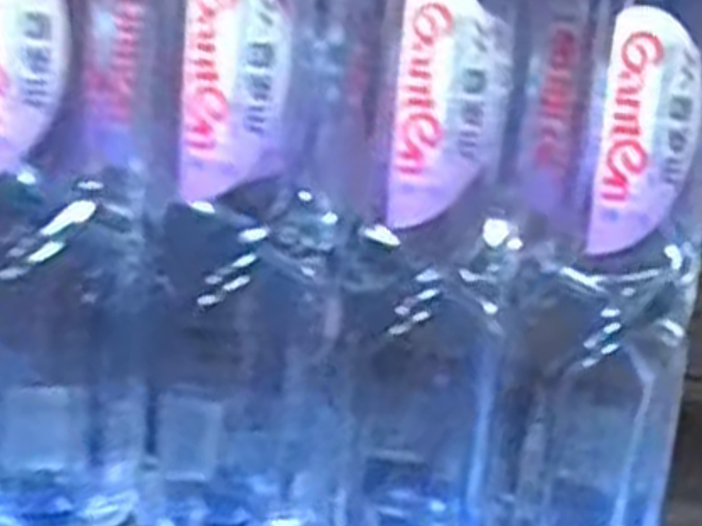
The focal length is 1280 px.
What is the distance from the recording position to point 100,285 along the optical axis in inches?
17.79

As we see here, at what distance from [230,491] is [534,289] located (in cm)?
13.7

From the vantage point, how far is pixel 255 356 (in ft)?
1.506

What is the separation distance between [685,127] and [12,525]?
269 mm

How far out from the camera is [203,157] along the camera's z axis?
1.372 ft

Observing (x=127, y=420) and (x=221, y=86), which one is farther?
(x=127, y=420)

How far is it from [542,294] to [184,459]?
14.6 centimetres

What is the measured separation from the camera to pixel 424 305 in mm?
428

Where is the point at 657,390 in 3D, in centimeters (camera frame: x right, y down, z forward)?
(10.8, 4.5, 44.2)

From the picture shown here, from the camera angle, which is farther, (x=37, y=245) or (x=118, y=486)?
(x=118, y=486)

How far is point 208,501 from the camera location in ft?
1.547

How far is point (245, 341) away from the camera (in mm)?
453

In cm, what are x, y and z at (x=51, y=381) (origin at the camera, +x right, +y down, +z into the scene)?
(-10.9, 4.4, 48.0)

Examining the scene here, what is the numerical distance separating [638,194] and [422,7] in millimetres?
89

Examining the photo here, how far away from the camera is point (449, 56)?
1.316 feet

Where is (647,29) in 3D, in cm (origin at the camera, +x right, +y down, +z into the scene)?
(9.2, -7.2, 39.8)

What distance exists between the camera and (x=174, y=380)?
0.466 metres

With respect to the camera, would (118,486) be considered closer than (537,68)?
No

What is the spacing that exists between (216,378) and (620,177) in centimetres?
16.3

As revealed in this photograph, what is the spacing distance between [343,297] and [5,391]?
133mm

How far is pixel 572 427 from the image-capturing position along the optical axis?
0.440 metres
